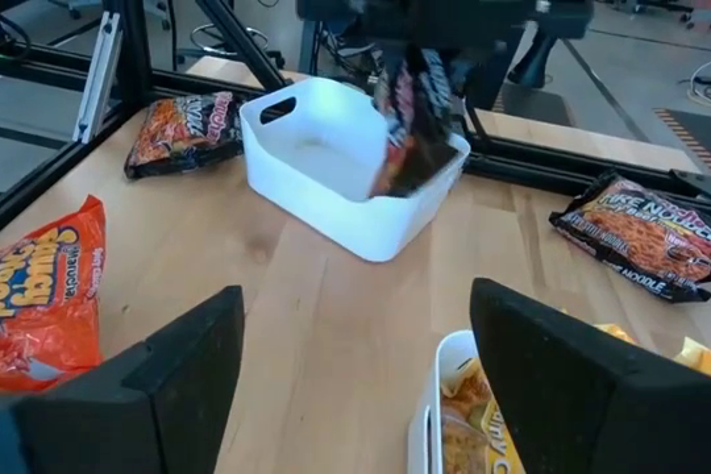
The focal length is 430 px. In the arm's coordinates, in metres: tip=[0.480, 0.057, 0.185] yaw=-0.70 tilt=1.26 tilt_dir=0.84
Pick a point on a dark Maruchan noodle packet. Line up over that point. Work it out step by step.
Dark Maruchan noodle packet: pixel (660, 242)
Going straight down, the gripper lands: below the picture
Gap right in the picture ≈ 0.340 m
Gap up in the picture ≈ 0.237 m
Picture right, in the arm's axes = (cos(yaw), sin(yaw)) = (cos(-0.70), sin(-0.70)) = (0.765, -0.644)
Picture up, in the arm's axes = (-sin(yaw), cos(yaw)) = (0.644, 0.765)
Move = gap right × picture right + gap up × picture up = 0.340 × (0.765, -0.644) + 0.237 × (0.644, 0.765) = (0.413, -0.038) m
Target = tip + move = (0.480, 0.057) + (0.413, -0.038) = (0.893, 0.019) m
Distance to move = √(0.413² + (-0.038)²) = 0.415 m
Lined up before the move (within 0.02 m)? 0.415 ≥ 0.02, so no
